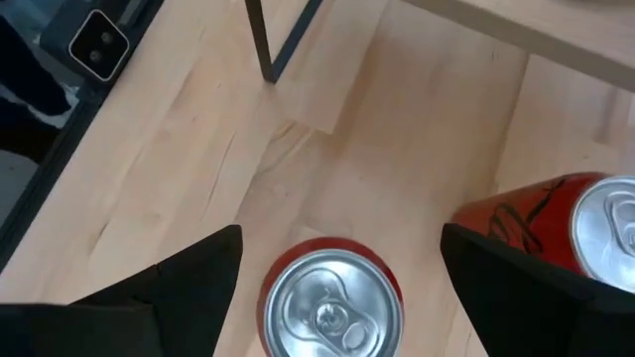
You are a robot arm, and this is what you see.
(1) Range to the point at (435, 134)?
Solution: around 10.8 in
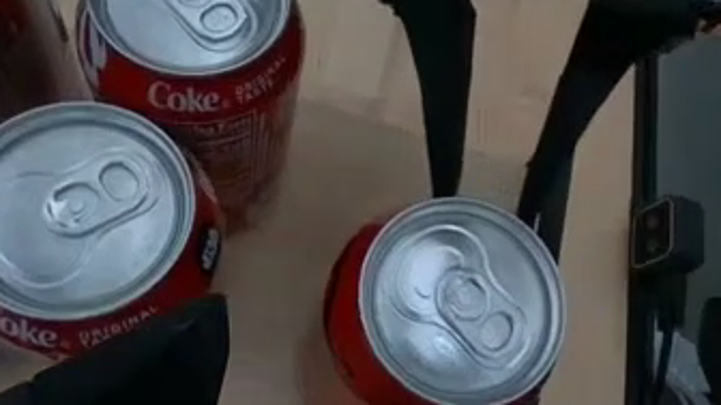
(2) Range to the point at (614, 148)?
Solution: around 20.4 in
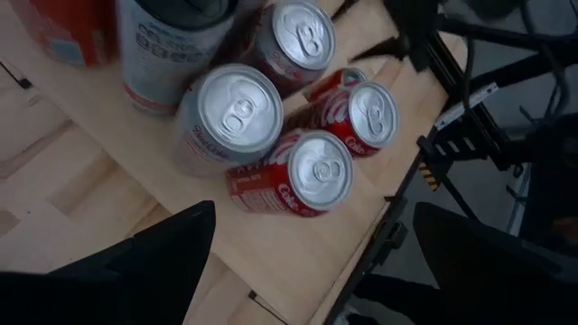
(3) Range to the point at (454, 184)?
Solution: around 80.5 in
